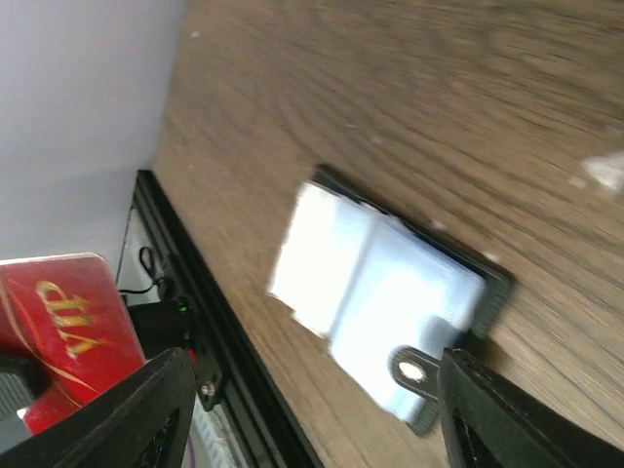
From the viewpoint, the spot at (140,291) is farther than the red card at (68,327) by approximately 494 mm.
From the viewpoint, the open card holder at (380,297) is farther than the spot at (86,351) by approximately 95 mm.
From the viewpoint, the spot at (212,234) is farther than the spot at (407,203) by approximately 195 mm.
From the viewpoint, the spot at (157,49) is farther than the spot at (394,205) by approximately 314 mm.
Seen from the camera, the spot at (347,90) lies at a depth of 256 mm.
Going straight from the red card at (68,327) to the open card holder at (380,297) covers 152 mm.
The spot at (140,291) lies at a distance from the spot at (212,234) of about 273 mm.
